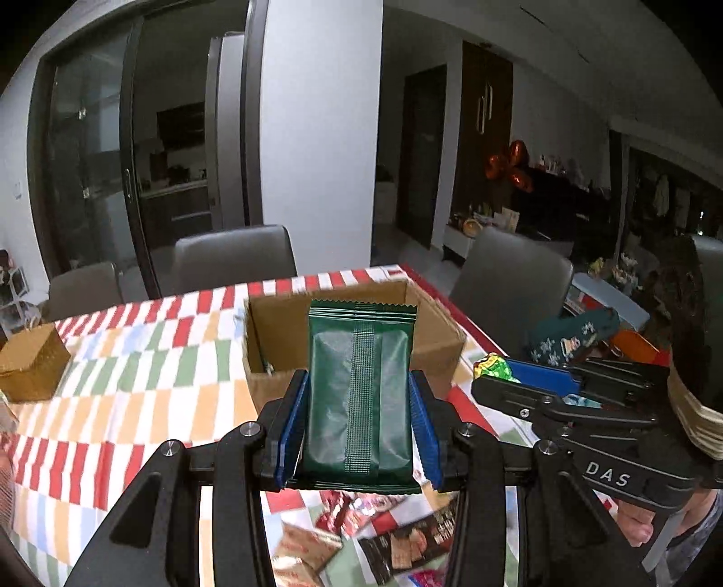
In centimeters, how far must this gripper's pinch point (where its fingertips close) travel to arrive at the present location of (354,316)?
3.1

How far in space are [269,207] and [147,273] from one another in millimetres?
846

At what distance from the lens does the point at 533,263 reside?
70.9 cm

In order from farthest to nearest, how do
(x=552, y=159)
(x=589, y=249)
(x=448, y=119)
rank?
(x=589, y=249) > (x=552, y=159) > (x=448, y=119)

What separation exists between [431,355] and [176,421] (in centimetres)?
36.9

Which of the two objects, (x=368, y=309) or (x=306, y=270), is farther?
(x=306, y=270)

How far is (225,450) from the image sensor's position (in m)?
0.066

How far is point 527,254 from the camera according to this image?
0.726 meters

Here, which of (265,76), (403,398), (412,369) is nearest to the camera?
(403,398)

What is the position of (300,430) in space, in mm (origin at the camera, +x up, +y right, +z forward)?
(-46, -21, 94)

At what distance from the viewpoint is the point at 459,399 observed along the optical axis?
1.292ft

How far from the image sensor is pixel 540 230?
262.9 centimetres

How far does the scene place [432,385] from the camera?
305 mm

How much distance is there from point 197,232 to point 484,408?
3.451m

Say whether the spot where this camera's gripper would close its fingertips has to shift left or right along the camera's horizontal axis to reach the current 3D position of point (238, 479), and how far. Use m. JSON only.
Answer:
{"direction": "left", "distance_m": 0.030}

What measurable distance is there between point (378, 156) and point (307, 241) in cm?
253.7

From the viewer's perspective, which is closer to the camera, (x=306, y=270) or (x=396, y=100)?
(x=306, y=270)

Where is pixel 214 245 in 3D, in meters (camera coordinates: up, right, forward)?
(0.179, -0.417, 0.715)

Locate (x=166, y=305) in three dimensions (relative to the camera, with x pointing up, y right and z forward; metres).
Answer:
(0.006, -0.480, 0.577)

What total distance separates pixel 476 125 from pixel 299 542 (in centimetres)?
283.6

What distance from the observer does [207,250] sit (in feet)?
2.325

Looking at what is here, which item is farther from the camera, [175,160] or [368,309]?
[175,160]

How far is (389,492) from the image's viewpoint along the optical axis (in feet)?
0.299

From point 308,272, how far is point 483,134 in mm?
2086

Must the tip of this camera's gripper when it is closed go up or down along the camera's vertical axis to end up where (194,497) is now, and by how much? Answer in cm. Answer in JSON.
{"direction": "down", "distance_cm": 2.2}

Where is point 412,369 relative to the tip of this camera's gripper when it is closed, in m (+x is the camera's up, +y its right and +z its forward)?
(-0.029, 0.056, 0.145)

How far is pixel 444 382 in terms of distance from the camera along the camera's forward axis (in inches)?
12.26
